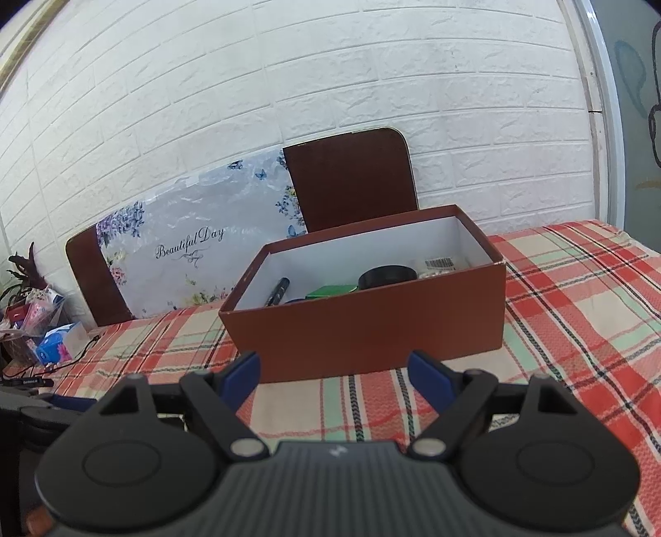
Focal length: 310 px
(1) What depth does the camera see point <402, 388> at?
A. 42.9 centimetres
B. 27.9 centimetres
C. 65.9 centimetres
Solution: B
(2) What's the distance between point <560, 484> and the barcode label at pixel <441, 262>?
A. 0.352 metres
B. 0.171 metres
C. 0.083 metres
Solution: A
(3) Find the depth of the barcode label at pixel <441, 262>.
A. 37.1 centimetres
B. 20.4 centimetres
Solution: A
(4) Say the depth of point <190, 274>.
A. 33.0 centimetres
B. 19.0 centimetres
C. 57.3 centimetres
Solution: C
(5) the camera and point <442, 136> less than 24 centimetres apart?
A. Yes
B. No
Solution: B
